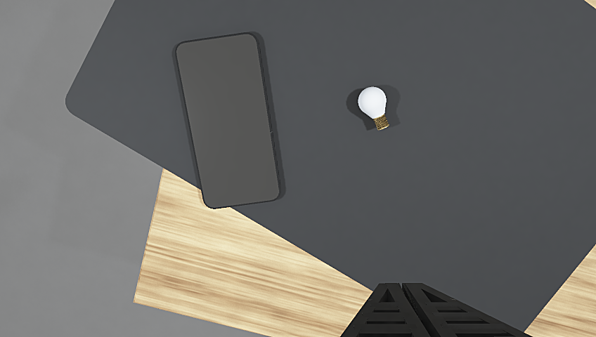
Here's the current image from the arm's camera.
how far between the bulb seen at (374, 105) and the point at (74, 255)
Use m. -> 1.067 metres
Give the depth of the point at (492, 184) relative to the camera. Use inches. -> 15.2 inches
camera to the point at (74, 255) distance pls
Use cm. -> 109.7 centimetres
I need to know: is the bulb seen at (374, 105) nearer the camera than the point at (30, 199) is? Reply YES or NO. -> YES
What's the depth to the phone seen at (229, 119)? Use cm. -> 36.3 centimetres
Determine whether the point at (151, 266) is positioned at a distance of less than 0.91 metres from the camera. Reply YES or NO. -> YES
